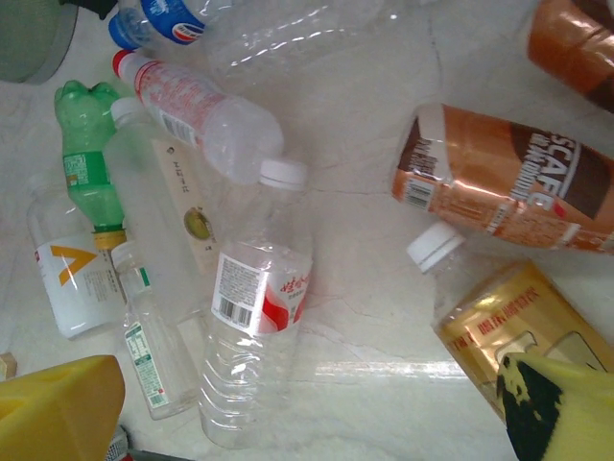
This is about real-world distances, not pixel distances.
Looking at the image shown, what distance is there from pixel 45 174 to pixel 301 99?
316mm

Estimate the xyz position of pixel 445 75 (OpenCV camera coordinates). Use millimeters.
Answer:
(89, -98, 234)

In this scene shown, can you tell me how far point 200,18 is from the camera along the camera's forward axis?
275 mm

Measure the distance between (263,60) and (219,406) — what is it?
0.266m

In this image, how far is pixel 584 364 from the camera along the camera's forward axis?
167 millimetres

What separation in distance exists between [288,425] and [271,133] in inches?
9.82

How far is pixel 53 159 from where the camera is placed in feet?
1.565

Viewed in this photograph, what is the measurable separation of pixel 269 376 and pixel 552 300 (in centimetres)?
20.2

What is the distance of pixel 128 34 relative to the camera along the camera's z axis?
32.2 cm

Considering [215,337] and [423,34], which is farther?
[215,337]

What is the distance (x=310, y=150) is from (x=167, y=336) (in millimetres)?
205

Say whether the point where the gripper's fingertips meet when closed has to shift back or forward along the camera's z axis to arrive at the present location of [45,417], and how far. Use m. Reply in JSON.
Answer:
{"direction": "back", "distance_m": 0.026}

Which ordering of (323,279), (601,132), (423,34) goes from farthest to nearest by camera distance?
(323,279) > (423,34) > (601,132)

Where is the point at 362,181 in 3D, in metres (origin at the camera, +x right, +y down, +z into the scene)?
(0.043, -0.036, 0.270)

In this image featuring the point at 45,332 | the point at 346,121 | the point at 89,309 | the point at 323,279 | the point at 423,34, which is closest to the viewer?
the point at 423,34

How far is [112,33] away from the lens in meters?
0.332

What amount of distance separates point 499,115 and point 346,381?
0.710 feet

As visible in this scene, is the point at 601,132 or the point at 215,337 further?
the point at 215,337

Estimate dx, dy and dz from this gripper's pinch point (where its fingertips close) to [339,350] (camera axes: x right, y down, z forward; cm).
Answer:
(2.7, 5.8, 20.3)

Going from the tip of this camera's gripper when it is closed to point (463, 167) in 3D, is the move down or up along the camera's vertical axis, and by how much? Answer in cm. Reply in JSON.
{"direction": "up", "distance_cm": 6.6}

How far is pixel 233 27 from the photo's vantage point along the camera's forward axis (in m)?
0.268

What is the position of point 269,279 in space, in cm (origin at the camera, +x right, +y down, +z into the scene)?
(-2.2, 3.1, 25.1)

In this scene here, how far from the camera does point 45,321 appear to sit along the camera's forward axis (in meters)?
0.538

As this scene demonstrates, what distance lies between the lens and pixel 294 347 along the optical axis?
0.306m

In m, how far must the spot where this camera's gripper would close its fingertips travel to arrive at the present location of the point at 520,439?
0.050

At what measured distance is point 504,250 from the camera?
0.747 ft

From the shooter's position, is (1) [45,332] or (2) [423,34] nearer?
(2) [423,34]
